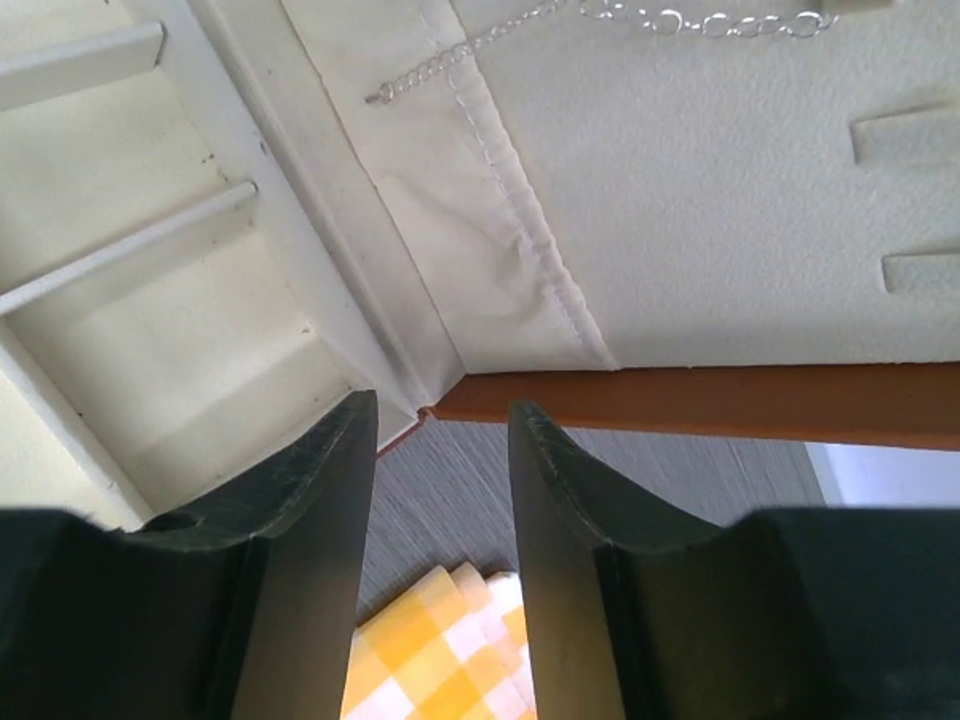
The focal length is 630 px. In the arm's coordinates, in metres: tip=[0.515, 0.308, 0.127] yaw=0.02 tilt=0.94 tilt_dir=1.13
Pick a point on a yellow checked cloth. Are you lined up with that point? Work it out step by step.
Yellow checked cloth: at (443, 655)
Spot straight below the gripper: (308, 369)
Gap right in the picture ≈ 0.060 m
Gap up in the picture ≈ -0.130 m
Picture right, in the arm's axes = (cos(yaw), sin(yaw)) = (cos(0.02), sin(0.02)) = (1.000, 0.020)
Picture up, in the arm's axes = (-sin(yaw), cos(yaw)) = (-0.020, 1.000)
Move = gap right × picture right + gap up × picture up = 0.060 × (1.000, 0.020) + (-0.130) × (-0.020, 1.000) = (0.063, -0.129) m
New position = tip + move = (0.515, 0.308) + (0.063, -0.129) = (0.578, 0.179) m
Length of the move = √(0.063² + (-0.129)²) = 0.144 m
Lined up (within 0.02 m)? 0.144 ≥ 0.02, so no
